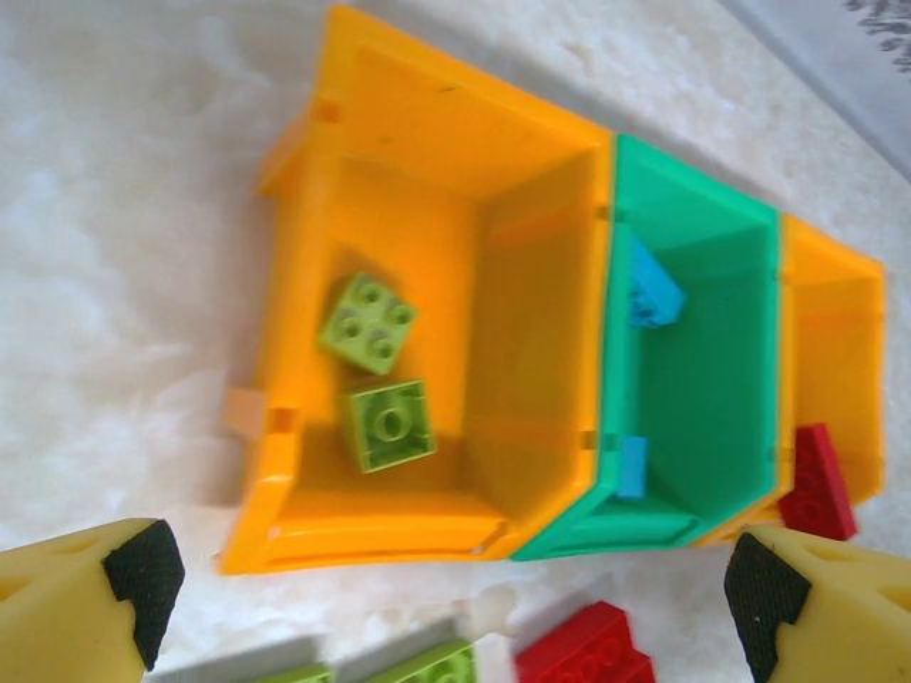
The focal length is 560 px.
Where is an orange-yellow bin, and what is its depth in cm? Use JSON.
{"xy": [424, 174], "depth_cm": 25.7}
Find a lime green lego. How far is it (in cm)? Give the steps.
Location: (367, 326)
Edges: (350, 362), (387, 288)
Apparent size = sqrt((387 - 350)^2 + (362 - 288)^2) = 83 px
True size ≈ 3.4 cm
Depth = focal length * true size / apparent size = 560 * 3.4 / 83 = 22.9 cm
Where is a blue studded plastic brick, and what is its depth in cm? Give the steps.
Location: (631, 487)
Edges: (629, 499), (636, 436)
Apparent size = sqrt((636 - 629)^2 + (499 - 436)^2) = 63 px
True size ≈ 3.1 cm
Depth = focal length * true size / apparent size = 560 * 3.1 / 63 = 27.6 cm
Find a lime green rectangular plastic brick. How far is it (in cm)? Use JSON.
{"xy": [447, 662], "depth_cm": 25.3}
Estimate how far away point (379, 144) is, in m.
0.23
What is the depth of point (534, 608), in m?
0.29
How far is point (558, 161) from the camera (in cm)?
23.2
